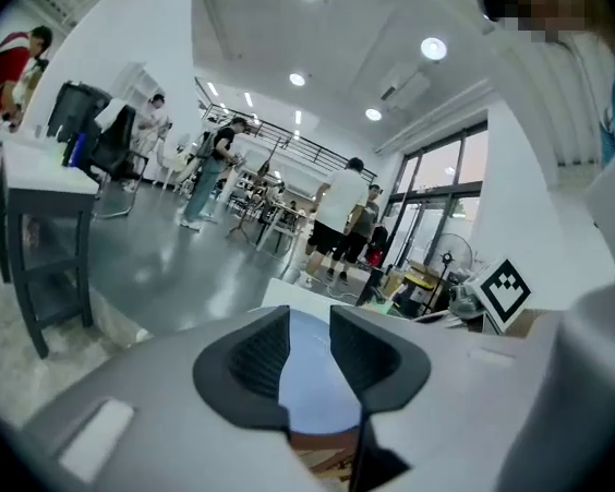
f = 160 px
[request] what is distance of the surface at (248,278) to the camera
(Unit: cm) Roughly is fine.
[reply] approx. 149 centimeters
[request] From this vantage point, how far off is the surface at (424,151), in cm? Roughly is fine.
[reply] approx. 391 centimeters
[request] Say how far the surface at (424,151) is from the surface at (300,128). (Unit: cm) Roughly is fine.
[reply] approx. 444 centimeters
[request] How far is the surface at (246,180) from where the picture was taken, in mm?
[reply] approx. 5190 millimeters
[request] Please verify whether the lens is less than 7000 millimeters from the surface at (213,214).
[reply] yep
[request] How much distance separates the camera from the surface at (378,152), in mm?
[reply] approx. 5368 millimeters
